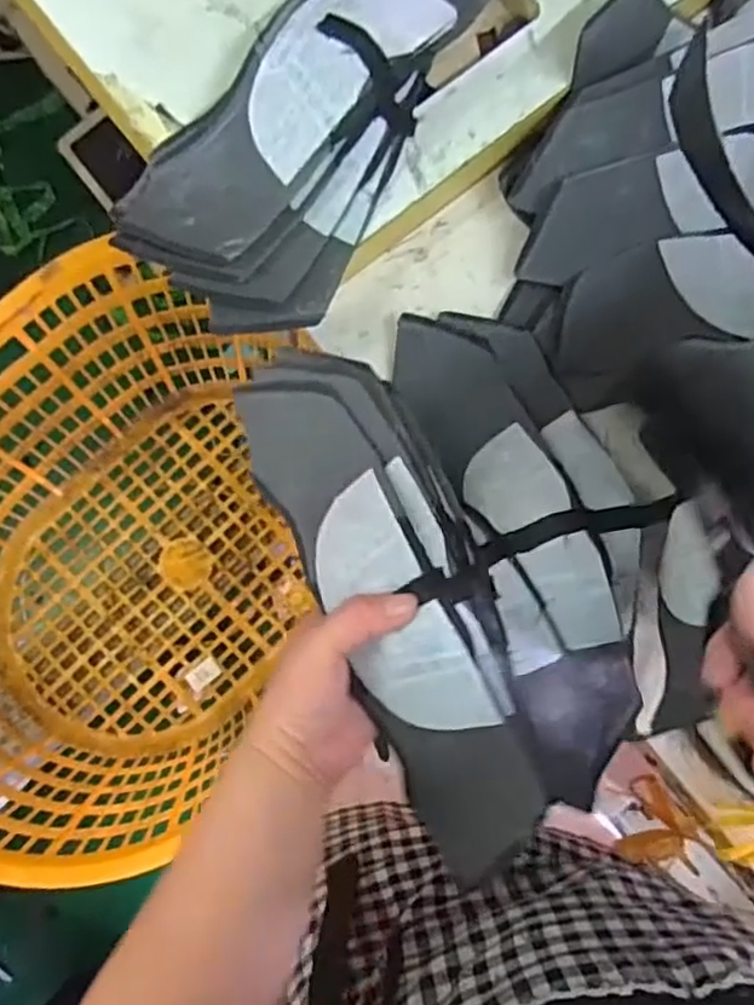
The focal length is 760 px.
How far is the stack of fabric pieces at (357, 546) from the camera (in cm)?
43.1
